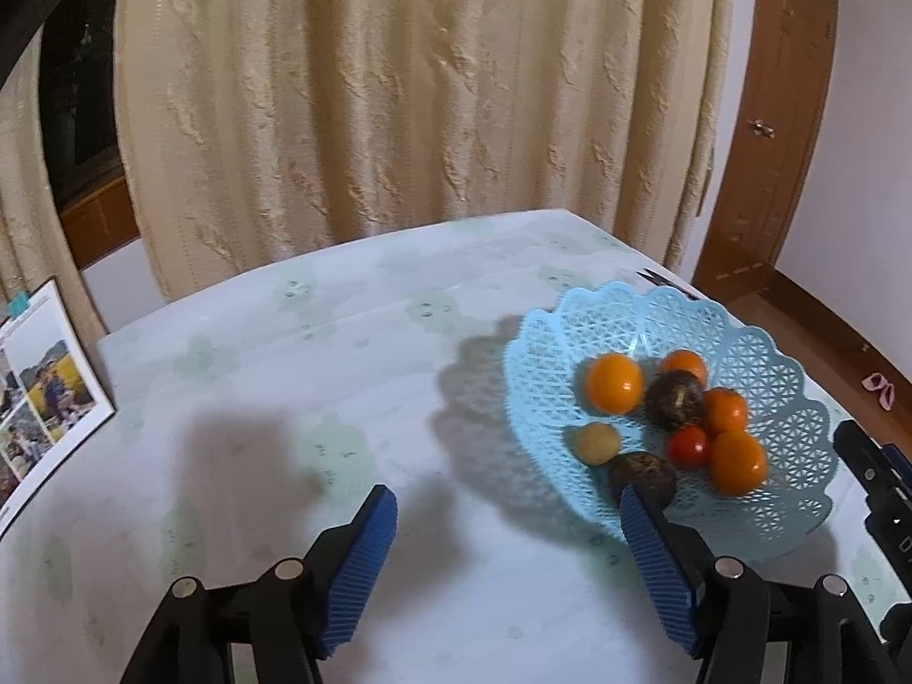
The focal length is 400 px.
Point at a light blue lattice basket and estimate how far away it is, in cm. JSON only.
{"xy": [788, 374], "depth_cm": 23.2}
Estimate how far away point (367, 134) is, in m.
0.436
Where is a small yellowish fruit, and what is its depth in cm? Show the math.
Location: (596, 443)
Edge pixels: (575, 454), (618, 433)
Size in pixels = √((618 - 575)² + (454 - 433)²) = 48 px
Physical size ≈ 2.8 cm
Depth = focal length × physical size / size in pixels = 400 × 2.8 / 48 = 23.3 cm
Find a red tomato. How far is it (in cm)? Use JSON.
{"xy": [688, 445], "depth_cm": 21.6}
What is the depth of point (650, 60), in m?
0.588
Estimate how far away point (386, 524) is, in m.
0.104
